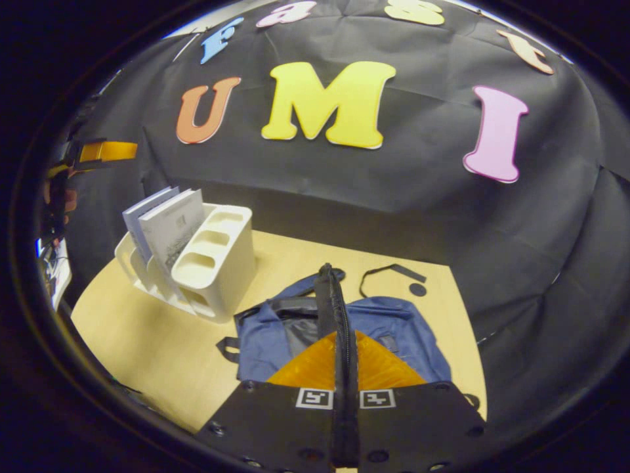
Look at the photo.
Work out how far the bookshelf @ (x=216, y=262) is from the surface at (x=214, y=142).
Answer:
57.1cm
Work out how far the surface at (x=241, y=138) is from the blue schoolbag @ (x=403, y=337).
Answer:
81.4cm
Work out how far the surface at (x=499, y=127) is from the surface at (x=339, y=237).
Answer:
63.3cm
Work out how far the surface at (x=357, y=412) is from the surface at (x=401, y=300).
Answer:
44.7cm
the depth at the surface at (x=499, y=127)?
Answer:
33.3cm
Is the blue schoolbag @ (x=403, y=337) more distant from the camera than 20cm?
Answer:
yes
